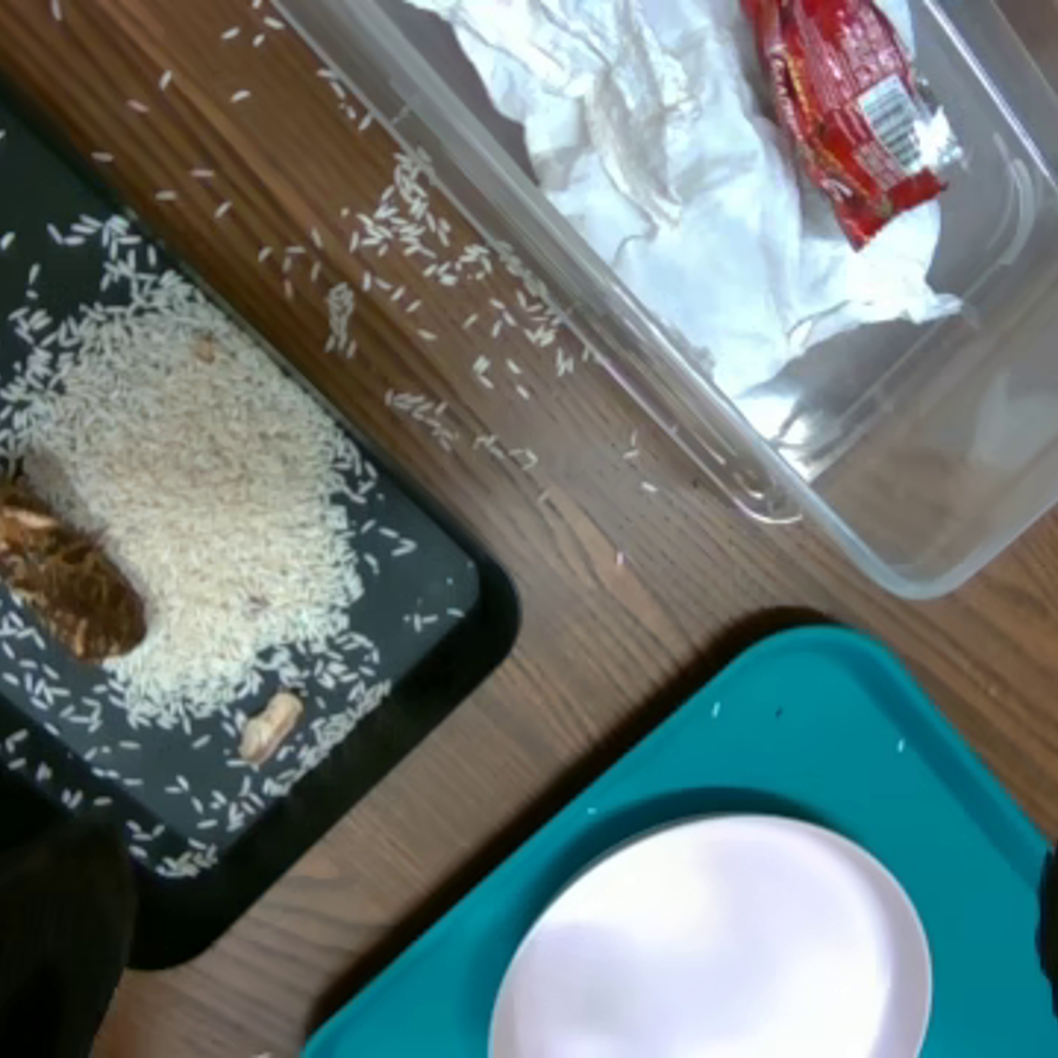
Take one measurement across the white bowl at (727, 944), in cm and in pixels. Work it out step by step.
Real size ≈ 16.7 cm
Edge pixels: (527, 937), (924, 937)
Size in pixels = 924 − 527 = 397 px
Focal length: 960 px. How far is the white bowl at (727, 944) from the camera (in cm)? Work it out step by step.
Distance = focal length × real size ÷ size in pixels = 960 × 16.7 ÷ 397 = 40.4 cm
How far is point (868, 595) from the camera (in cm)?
38.2
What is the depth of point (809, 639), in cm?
36.7
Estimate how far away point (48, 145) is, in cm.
28.9
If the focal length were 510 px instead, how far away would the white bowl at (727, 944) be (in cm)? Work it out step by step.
Distance = focal length × real size ÷ size in pixels = 510 × 16.7 ÷ 397 = 21.5 cm
